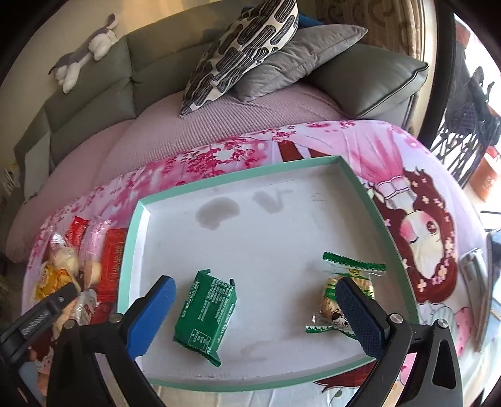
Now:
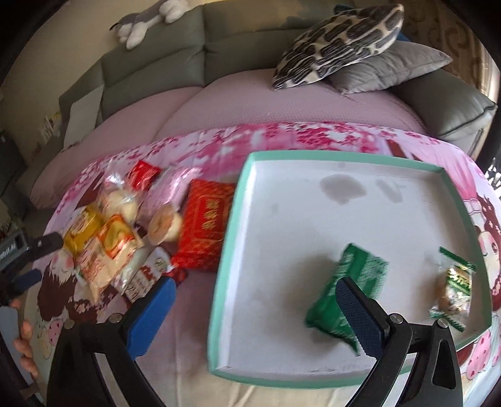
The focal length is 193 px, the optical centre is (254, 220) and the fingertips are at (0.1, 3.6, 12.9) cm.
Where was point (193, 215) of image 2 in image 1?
[106, 261]
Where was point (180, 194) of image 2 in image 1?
[100, 244]
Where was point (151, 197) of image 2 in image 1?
[82, 250]
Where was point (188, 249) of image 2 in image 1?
[104, 288]
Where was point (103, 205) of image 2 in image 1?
[53, 262]
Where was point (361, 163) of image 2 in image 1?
[234, 182]
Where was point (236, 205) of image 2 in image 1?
[127, 250]
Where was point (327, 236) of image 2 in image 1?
[196, 262]
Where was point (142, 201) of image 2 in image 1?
[78, 254]
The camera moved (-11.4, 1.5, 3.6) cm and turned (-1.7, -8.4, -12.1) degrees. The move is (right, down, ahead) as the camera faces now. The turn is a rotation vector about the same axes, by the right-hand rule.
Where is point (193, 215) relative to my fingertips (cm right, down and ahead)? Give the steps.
In image 1: (106, 261)
Lens distortion: too large to triangulate
Depth ~ 19.8 cm
Right of the camera ~ -6.5 cm
Down from the camera ~ -0.5 cm
From the fingertips = (right, down, depth) - fingertips = (-6.5, -0.5, 19.8) - (0.1, 3.6, 12.9) = (-6.6, -4.1, 6.9) cm
Would closing now pinch that exact spot? no
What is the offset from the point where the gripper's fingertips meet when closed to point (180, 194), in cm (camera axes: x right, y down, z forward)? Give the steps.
In image 1: (100, 244)
Lens distortion: too large to triangulate
Depth ~ 22.8 cm
Right of the camera ~ -9.2 cm
Down from the camera ~ -3.3 cm
From the fingertips = (right, down, depth) - fingertips = (-9.2, -3.3, 22.8) - (0.1, 3.6, 12.9) = (-9.3, -6.9, 9.9) cm
Would closing now pinch that exact spot? no
